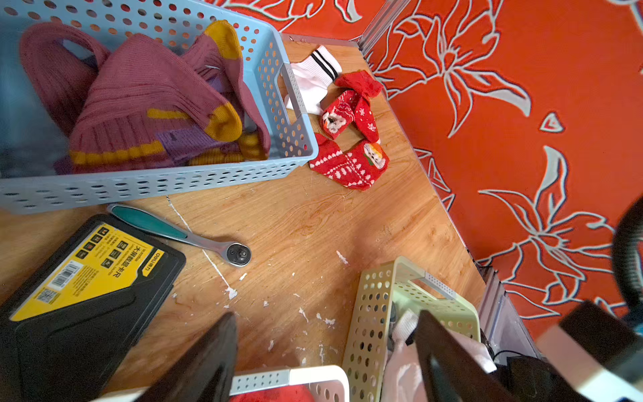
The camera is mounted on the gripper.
By how much, and which way, is the teal handle near (141, 219) off to the side of the gripper?
7.5 inches to the left.
Determine how far the end effector tips are from the yellow label near (99, 270).
Approximately 8.6 inches.
what's the side-to-side gap from the fingers to the black case near (63, 349)
7.8 inches to the left.
Compared with the jaws, is the red sock near (356, 168) on the left or the right?
Right.
How far to go forward till I'm level with the black case near (63, 349)?
Approximately 1.6 inches.
